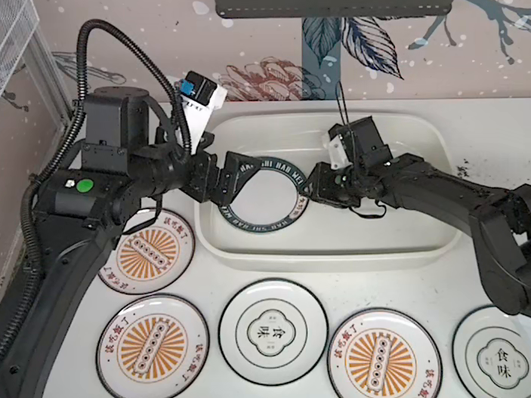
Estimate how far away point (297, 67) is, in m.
1.205
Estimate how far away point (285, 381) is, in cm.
83.5
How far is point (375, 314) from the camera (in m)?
0.910
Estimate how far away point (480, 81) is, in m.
1.225
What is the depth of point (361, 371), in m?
0.857
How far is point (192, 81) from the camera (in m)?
0.643
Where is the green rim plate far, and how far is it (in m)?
(266, 202), 1.047 m
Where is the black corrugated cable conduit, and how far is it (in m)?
(179, 110), 0.624 m
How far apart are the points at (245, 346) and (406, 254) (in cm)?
30.0
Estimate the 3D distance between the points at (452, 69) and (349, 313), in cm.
59.8
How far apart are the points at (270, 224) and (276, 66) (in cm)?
37.5
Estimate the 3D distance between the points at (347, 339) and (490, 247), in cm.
37.0
